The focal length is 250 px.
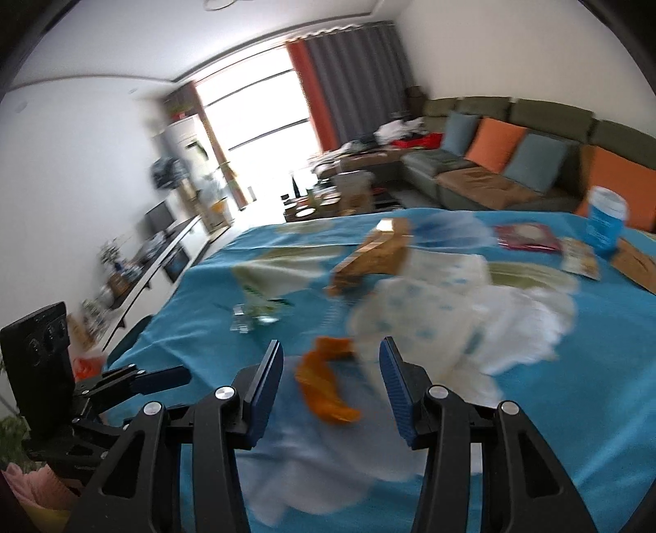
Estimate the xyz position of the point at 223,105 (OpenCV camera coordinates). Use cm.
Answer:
(-162.8, -273.0, 285.7)

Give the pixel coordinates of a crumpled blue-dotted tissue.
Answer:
[430,312]

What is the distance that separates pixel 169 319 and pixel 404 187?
218.3cm

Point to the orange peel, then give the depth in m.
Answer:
(325,386), 0.170 m

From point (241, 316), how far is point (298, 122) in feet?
12.769

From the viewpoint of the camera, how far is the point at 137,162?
196.5 centimetres

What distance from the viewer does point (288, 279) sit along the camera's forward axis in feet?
0.984

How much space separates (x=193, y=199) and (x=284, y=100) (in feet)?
6.474

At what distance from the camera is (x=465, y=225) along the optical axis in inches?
11.42

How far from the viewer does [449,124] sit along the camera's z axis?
1621 mm

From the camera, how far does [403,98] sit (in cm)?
269.4

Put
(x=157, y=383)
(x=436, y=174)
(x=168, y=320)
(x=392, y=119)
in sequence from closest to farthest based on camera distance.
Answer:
(x=157, y=383) → (x=168, y=320) → (x=436, y=174) → (x=392, y=119)

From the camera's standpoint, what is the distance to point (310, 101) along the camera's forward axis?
2711mm

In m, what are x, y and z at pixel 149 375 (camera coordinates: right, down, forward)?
(-0.151, 0.075, 0.161)

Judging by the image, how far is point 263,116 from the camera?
3.078 meters

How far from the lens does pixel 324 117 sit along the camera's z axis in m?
2.863

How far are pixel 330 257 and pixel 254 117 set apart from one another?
12.768 ft

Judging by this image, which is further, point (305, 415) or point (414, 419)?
point (305, 415)

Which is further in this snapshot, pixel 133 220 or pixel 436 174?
pixel 133 220
